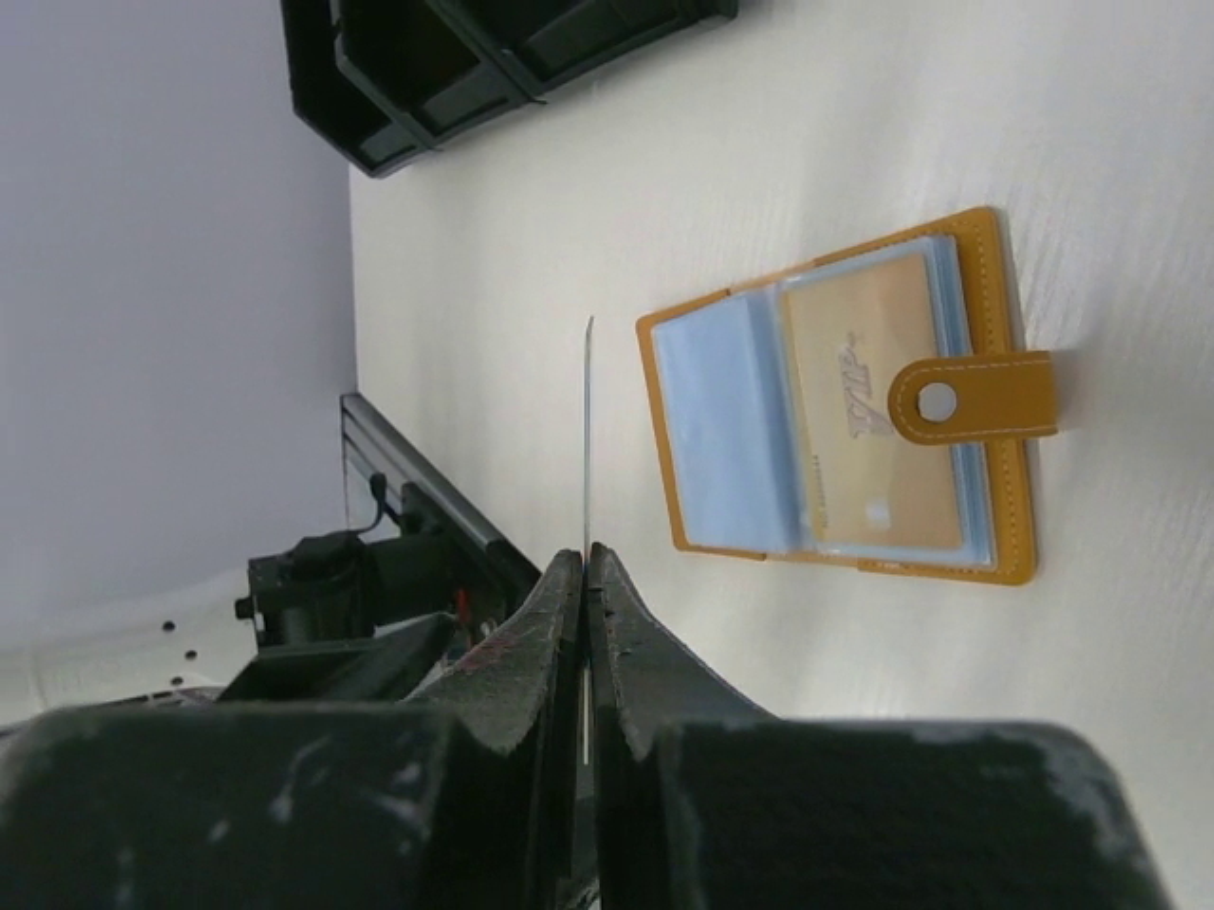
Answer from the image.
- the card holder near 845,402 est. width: 10.2 cm
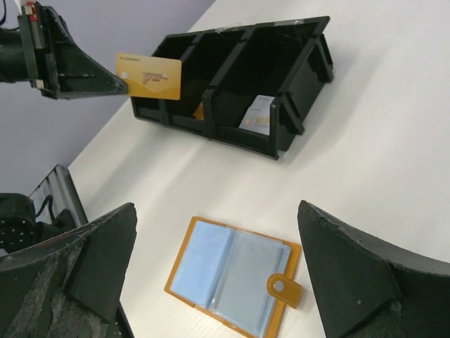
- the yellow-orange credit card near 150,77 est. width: 5.2 cm
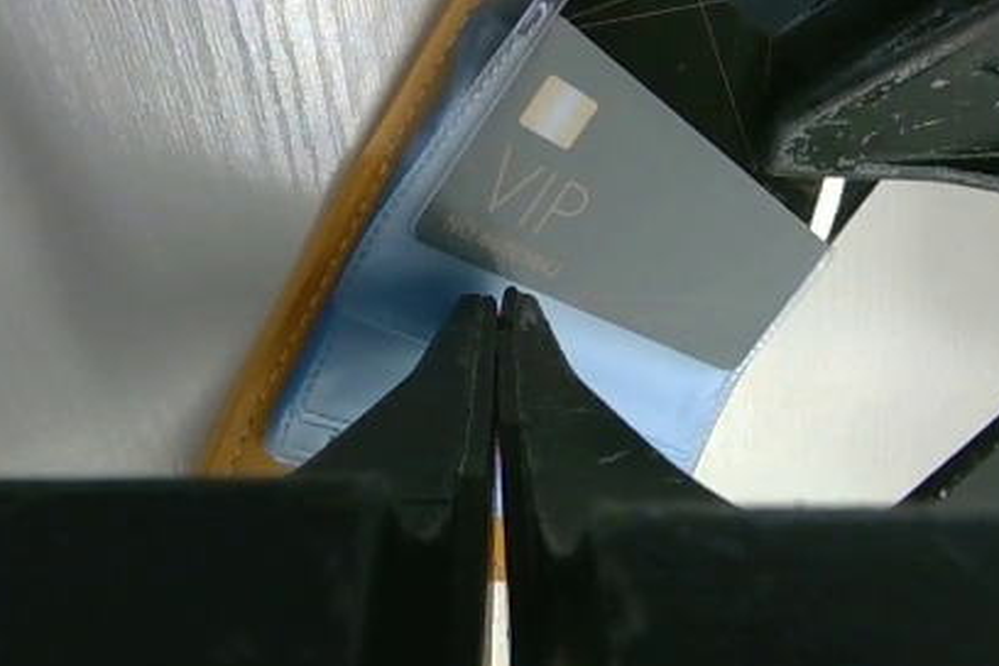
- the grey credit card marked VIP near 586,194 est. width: 3.5 cm
